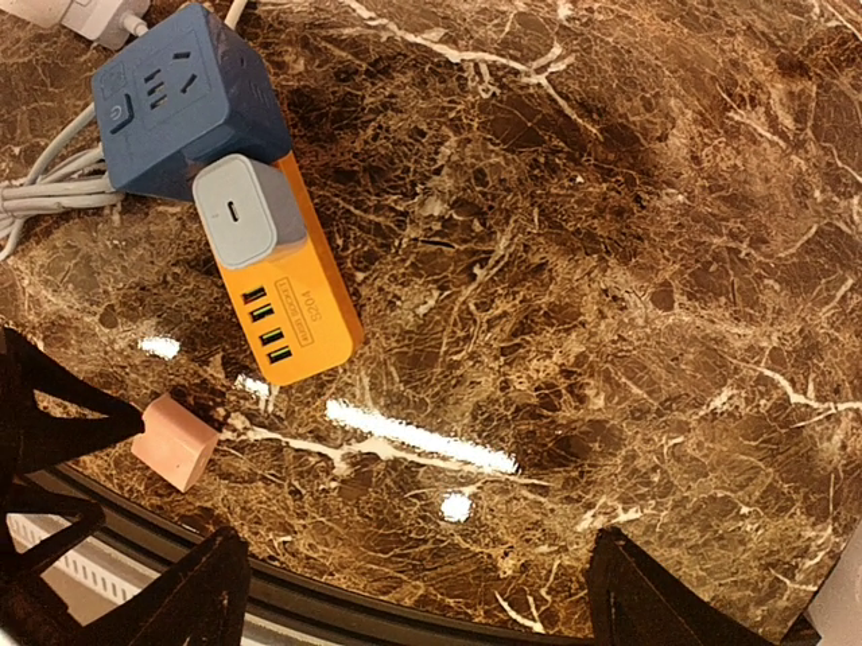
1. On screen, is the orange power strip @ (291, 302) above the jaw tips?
yes
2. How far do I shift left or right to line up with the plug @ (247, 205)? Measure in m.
left 0.065 metres
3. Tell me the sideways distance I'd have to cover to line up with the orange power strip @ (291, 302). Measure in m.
left 0.060 metres
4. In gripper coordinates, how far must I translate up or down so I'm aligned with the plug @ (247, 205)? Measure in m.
up 0.058 metres
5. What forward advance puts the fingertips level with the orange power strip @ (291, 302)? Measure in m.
0.130 metres
